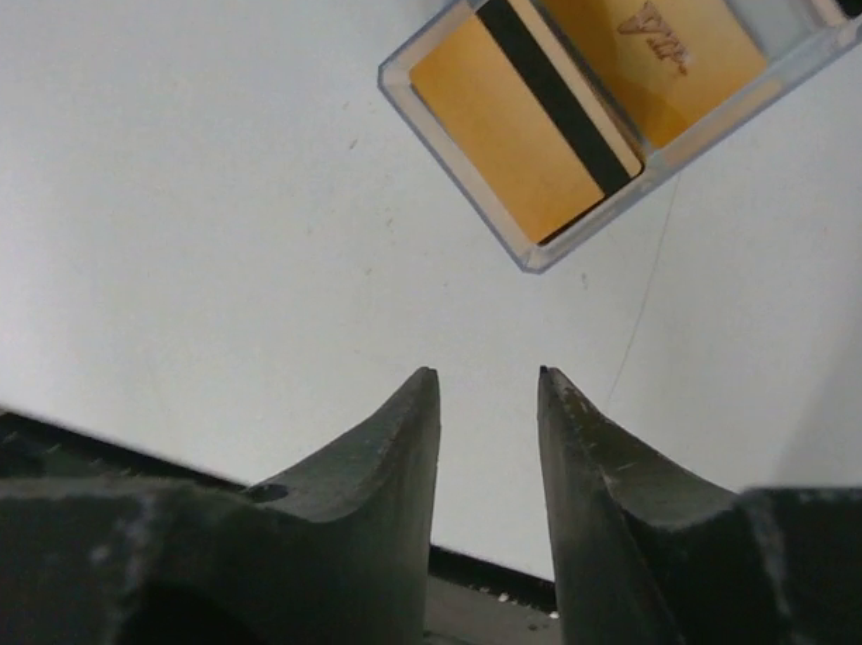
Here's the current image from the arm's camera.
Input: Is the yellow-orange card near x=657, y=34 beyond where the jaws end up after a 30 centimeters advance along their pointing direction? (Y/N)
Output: N
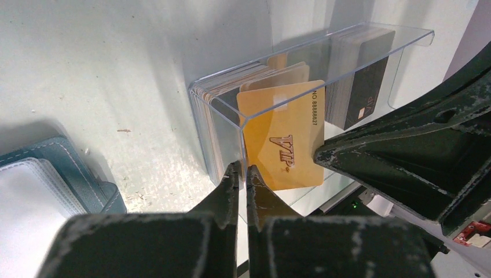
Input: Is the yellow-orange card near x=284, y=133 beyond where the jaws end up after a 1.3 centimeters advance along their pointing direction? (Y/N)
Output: Y
